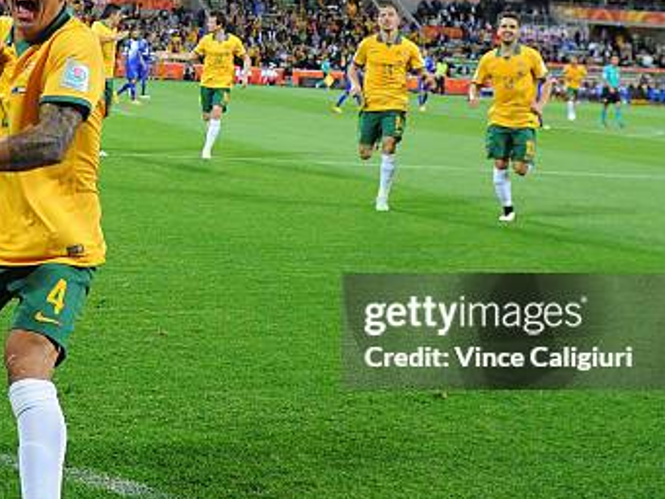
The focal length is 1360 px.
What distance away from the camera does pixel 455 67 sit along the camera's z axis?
5892cm

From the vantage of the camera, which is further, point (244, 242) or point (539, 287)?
point (244, 242)

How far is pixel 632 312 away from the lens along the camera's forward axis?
8.85 m

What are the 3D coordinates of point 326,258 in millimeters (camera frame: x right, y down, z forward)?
(-48, 69, 10912)

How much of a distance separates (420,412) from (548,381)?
87 cm

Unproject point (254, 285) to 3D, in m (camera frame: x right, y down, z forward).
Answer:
(-0.54, 0.25, 9.49)

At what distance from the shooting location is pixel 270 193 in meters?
15.5

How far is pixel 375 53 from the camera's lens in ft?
48.0

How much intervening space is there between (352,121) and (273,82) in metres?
24.5

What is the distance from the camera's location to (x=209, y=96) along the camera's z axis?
63.9 feet

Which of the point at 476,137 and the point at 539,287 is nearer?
the point at 539,287

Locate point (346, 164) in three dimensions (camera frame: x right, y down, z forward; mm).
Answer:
(200, -1250, 20064)

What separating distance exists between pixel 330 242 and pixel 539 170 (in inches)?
365

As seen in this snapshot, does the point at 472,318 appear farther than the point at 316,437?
Yes

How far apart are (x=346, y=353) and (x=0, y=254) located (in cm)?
334

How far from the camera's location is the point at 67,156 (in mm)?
4393

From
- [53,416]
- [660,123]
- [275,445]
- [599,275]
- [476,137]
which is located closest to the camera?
[53,416]

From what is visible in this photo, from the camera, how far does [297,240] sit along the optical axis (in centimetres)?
1181

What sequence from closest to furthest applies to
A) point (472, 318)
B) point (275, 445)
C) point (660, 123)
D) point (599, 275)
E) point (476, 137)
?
1. point (275, 445)
2. point (472, 318)
3. point (599, 275)
4. point (476, 137)
5. point (660, 123)

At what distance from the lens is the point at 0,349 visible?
7.18 m

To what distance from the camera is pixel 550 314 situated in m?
7.10

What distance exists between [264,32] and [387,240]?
165ft

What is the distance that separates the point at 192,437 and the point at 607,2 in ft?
220
